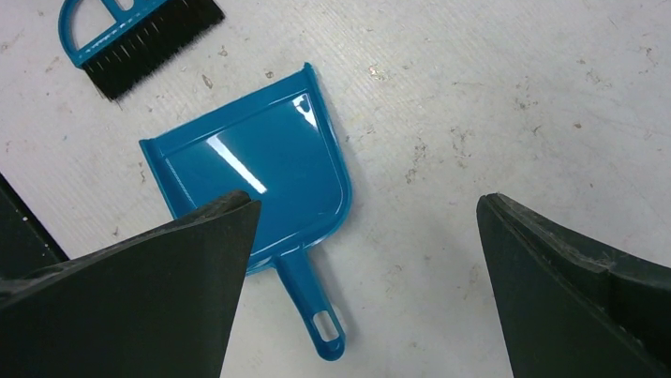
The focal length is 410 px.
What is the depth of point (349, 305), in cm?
28.3
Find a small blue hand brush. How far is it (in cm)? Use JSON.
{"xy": [156, 26], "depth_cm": 28.8}
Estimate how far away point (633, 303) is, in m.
0.062
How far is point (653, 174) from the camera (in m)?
0.284
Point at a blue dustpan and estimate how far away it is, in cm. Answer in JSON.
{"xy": [259, 147], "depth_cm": 28.6}
